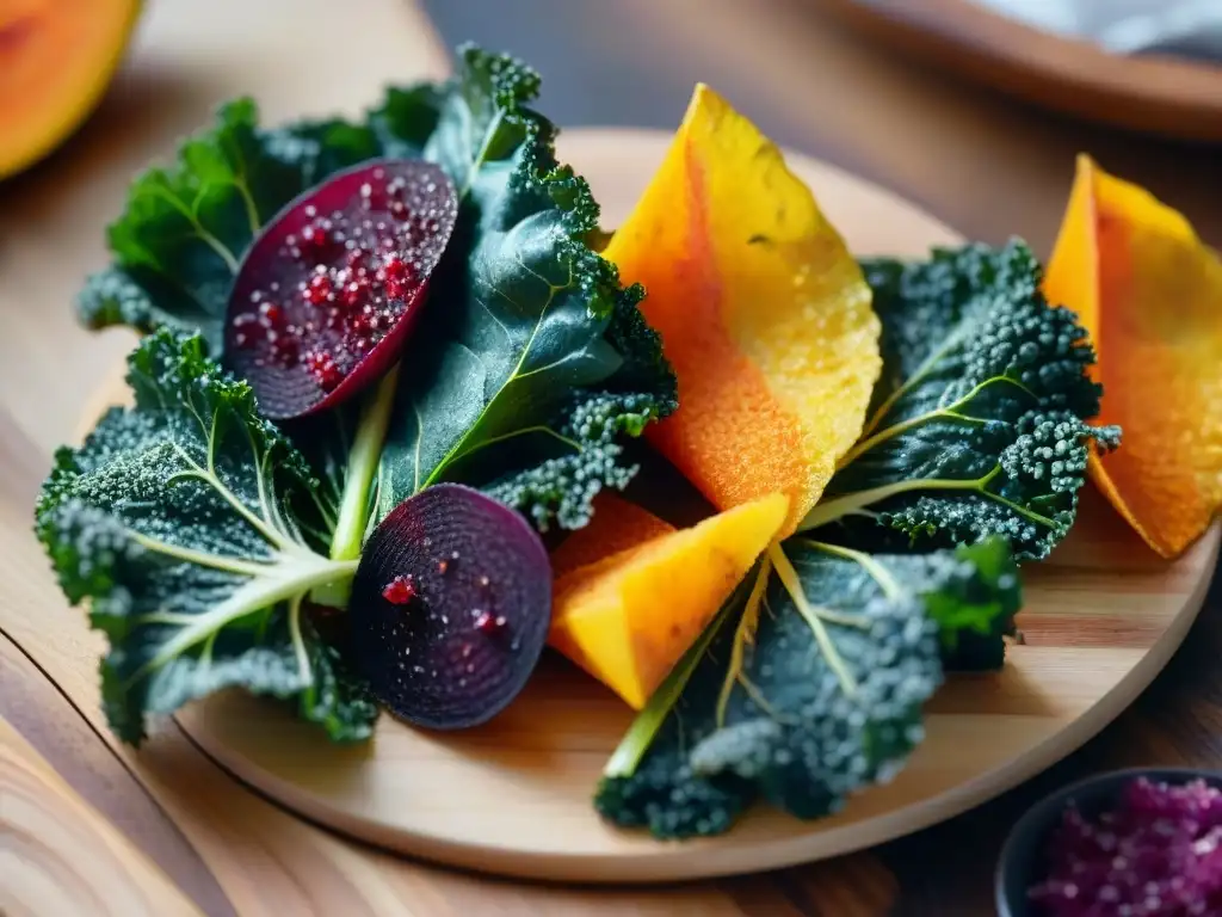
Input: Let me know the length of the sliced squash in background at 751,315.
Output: About 0.098 m.
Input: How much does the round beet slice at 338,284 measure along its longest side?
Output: About 0.065 m.
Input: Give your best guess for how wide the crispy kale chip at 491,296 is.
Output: About 0.123 m.
